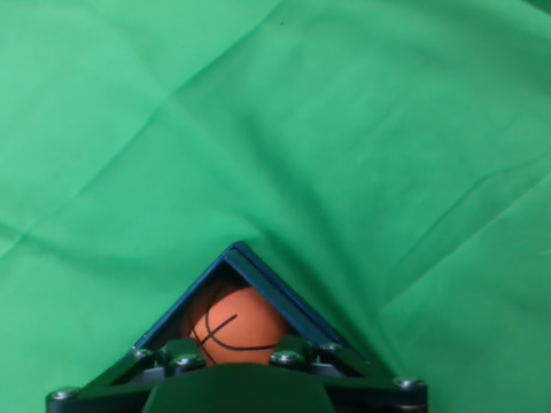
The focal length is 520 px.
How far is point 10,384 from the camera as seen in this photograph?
1.048ft

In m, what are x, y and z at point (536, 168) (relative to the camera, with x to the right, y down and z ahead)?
(0.151, -0.022, 0.311)

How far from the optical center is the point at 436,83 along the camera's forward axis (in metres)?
0.31

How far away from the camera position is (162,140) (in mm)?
319

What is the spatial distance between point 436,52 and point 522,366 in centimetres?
19.0

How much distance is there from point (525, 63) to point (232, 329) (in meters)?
0.23

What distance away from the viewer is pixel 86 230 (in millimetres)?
320

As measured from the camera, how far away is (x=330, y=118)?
31.6 cm

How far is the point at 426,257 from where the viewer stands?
31.2 cm

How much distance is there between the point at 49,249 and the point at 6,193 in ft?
0.15

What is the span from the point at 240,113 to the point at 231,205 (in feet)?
0.19

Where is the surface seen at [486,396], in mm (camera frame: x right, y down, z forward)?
(121, 110, 309)

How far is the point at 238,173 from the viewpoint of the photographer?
1.040 ft

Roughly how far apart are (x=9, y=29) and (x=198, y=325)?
0.745 feet

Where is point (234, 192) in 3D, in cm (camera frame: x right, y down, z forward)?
(-2.5, -0.9, 31.7)

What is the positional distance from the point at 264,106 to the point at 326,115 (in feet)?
0.12

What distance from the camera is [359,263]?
31.4 centimetres

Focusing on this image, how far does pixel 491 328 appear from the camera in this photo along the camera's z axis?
31.0 cm
